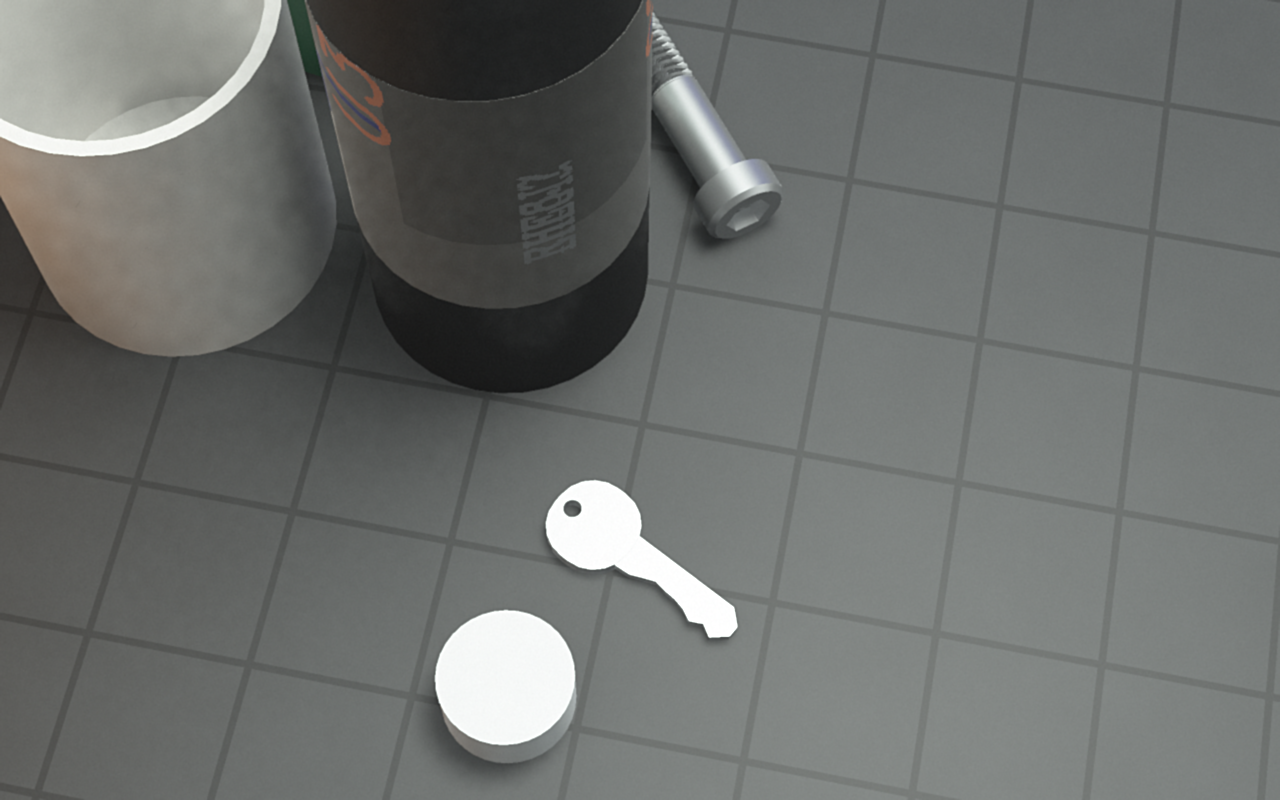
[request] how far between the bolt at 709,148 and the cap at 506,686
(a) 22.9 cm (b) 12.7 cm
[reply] b
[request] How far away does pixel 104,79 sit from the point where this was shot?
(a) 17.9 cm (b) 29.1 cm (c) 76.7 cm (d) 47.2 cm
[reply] d
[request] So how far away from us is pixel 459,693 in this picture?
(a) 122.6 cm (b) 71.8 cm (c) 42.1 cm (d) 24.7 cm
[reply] c
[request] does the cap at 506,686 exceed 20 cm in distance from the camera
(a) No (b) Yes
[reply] b
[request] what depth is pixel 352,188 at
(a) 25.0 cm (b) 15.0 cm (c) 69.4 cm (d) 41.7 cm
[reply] d
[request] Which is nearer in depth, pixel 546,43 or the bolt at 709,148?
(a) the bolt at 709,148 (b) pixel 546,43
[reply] b
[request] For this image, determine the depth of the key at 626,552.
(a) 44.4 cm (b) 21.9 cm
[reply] a
